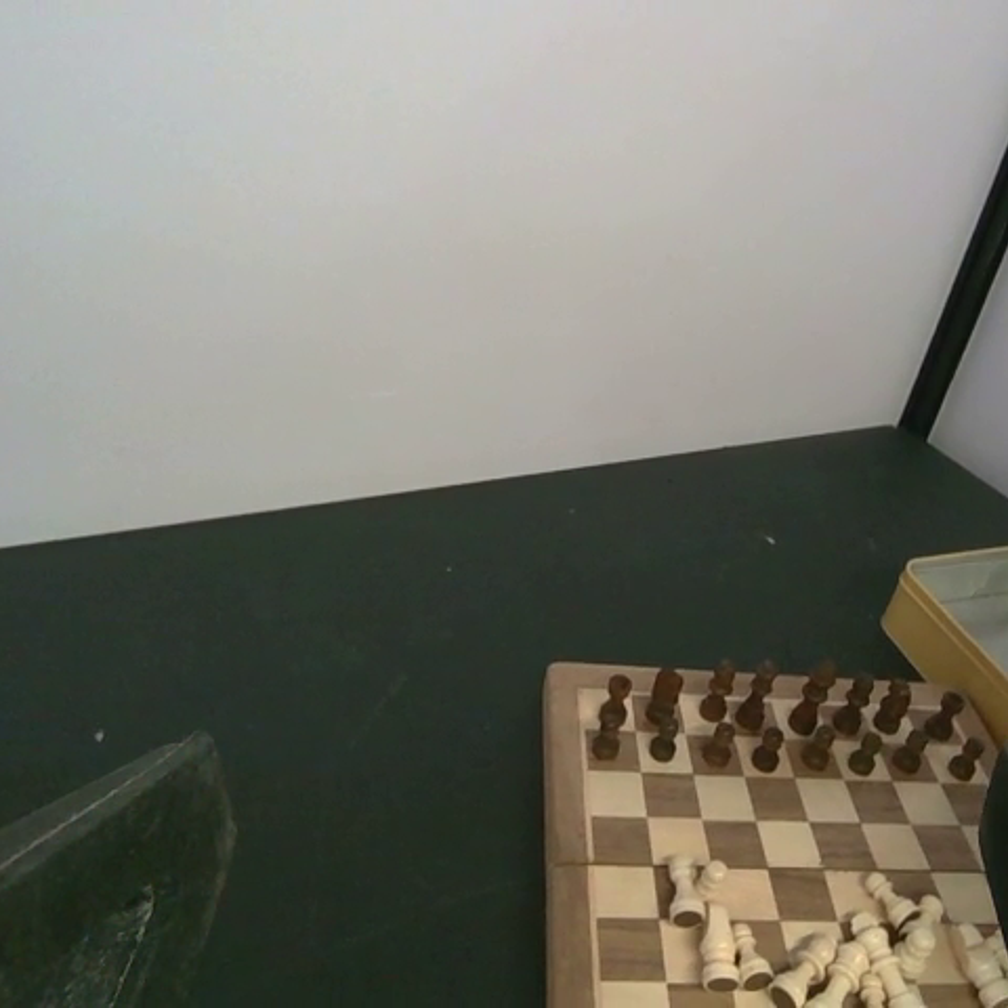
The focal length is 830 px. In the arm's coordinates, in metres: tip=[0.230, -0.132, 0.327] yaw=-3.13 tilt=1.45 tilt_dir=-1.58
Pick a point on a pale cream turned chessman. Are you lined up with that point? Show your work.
Pale cream turned chessman: pixel (757, 975)
Where the gripper would land if lowered vertically: below the picture
Error right in the picture ≈ 0.113 m
Error up in the picture ≈ 0.136 m
Picture right, in the arm's axes = (cos(yaw), sin(yaw)) = (cos(-3.13), sin(-3.13)) = (-1.000, -0.012)
Picture up, in the arm's axes = (-sin(yaw), cos(yaw)) = (0.012, -1.000)
Move = error right × picture right + error up × picture up = 0.113 × (-1.000, -0.012) + 0.136 × (0.012, -1.000) = (-0.111, -0.137) m
Goal = tip + move = (0.230, -0.132) + (-0.111, -0.137) = (0.119, -0.269) m
Distance to move = √((-0.111)² + (-0.137)²) = 0.176 m
Lined up (within 0.02 m)? 0.176 ≥ 0.02, so no
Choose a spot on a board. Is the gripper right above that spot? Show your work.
Board: pixel (799, 834)
Where the gripper would land if lowered vertically: below the picture
Error right in the picture ≈ 0.152 m
Error up in the picture ≈ 0.221 m
Picture right, in the arm's axes = (cos(yaw), sin(yaw)) = (cos(-3.13), sin(-3.13)) = (-1.000, -0.012)
Picture up, in the arm's axes = (-sin(yaw), cos(yaw)) = (0.012, -1.000)
Move = error right × picture right + error up × picture up = 0.152 × (-1.000, -0.012) + 0.221 × (0.012, -1.000) = (-0.149, -0.223) m
Goal = tip + move = (0.230, -0.132) + (-0.149, -0.223) = (0.081, -0.355) m
Distance to move = √((-0.149)² + (-0.223)²) = 0.268 m
Lined up (within 0.02 m)? 0.268 ≥ 0.02, so no
